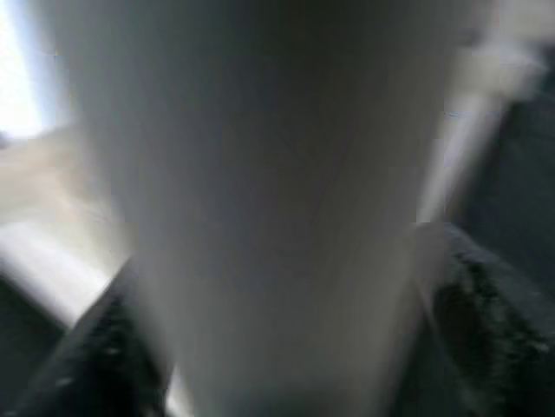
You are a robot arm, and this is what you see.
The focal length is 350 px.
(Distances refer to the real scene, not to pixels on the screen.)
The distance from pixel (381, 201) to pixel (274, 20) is 2.8 centimeters.
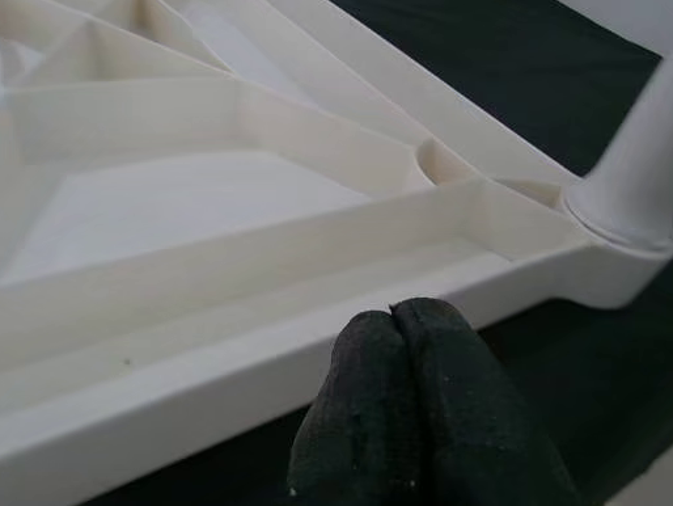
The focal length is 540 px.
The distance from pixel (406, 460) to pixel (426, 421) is 0.6 centimeters.
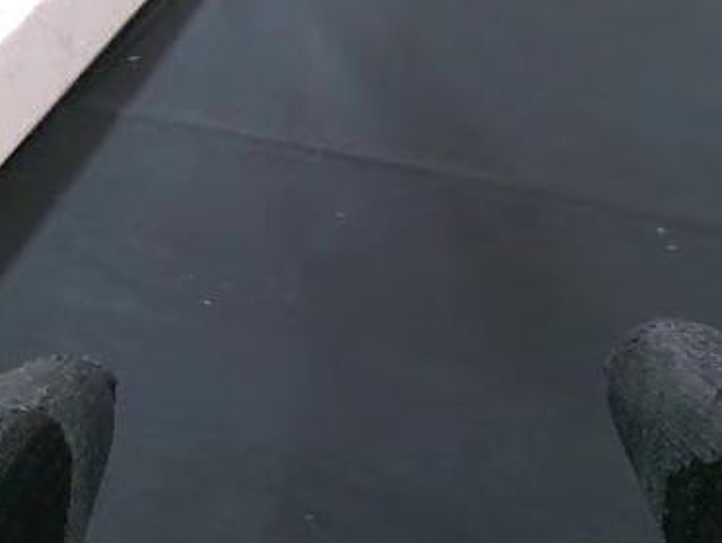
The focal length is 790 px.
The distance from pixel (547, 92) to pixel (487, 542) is 18.9 centimeters.
